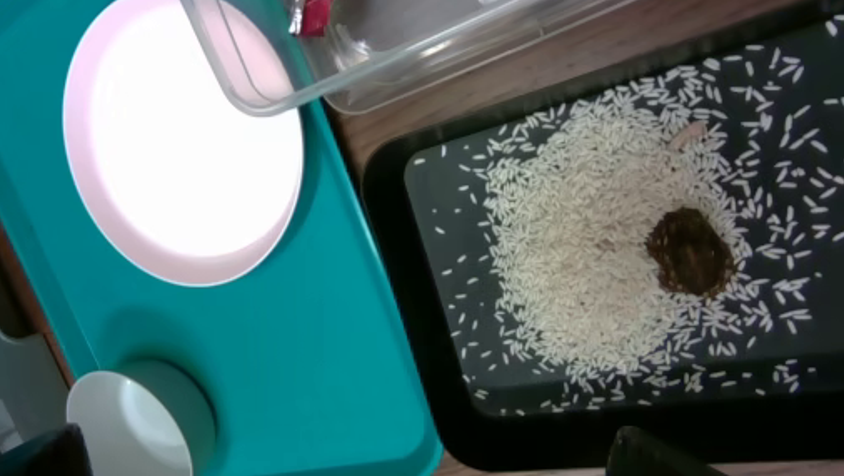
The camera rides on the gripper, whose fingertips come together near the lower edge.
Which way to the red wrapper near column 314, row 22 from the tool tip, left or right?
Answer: left
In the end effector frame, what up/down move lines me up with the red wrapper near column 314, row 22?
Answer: up 6.6 centimeters
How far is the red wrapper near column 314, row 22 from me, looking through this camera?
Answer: 26.1 centimeters
